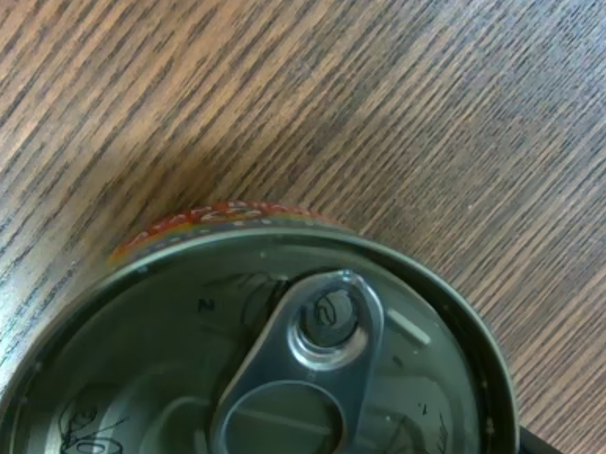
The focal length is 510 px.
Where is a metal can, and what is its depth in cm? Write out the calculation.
Position in the image: (260, 393)
Edges: (17, 370), (504, 368)
Span in pixels = √((504 - 17)² + (370 - 368)²) = 487 px
Actual span ≈ 7.0 cm
Depth = focal length · actual span / span in pixels = 510 · 7.0 / 487 = 7.3 cm
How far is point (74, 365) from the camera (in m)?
0.069
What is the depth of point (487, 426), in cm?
7.8
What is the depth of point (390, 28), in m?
0.092
